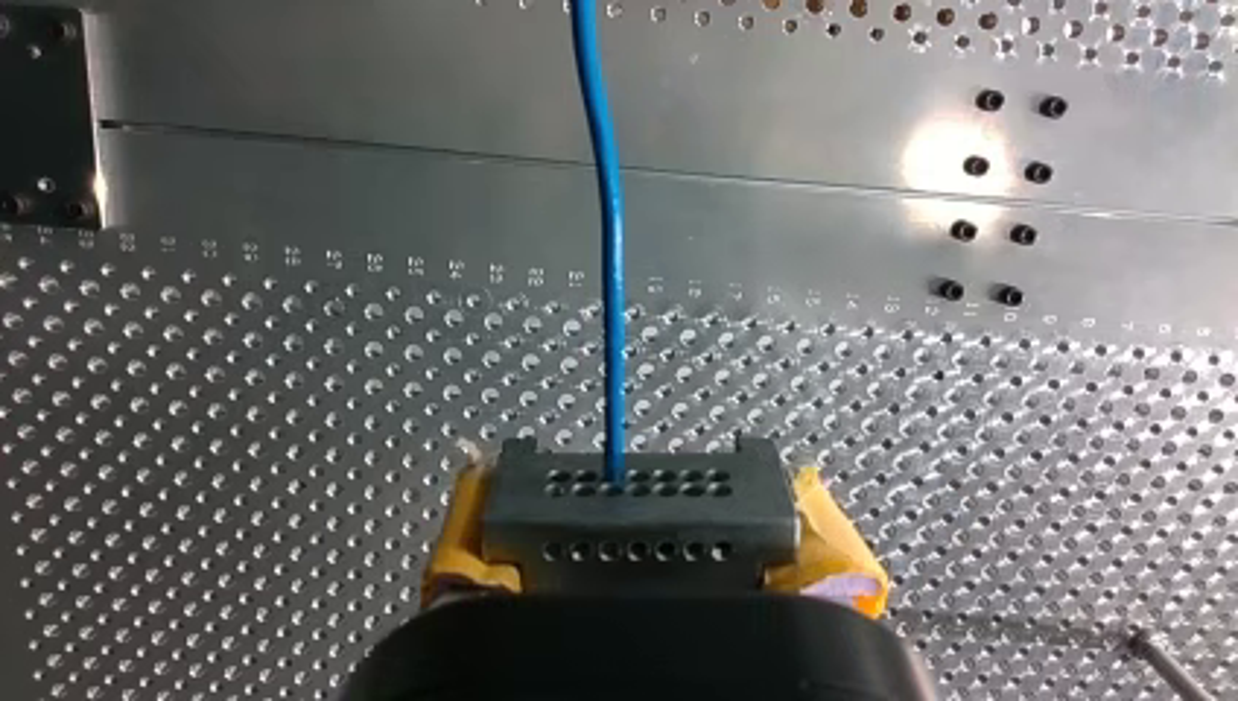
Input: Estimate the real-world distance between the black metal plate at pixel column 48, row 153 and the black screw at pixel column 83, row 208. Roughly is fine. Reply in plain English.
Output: I'd say 3cm.
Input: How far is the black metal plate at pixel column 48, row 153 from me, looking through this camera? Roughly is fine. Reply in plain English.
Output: 42cm, roughly.
